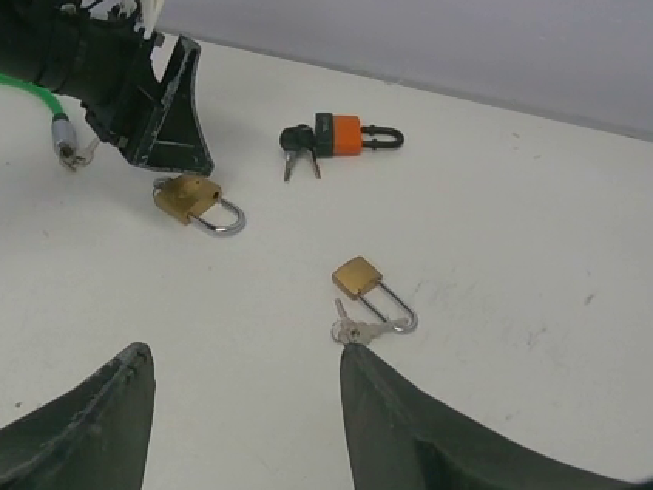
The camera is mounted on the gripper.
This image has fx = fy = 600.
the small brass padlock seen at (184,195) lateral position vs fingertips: left by 61 mm
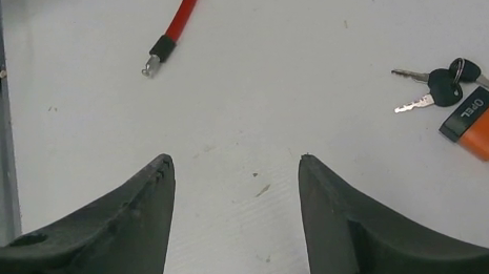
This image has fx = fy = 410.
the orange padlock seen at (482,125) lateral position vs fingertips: right by 180 mm
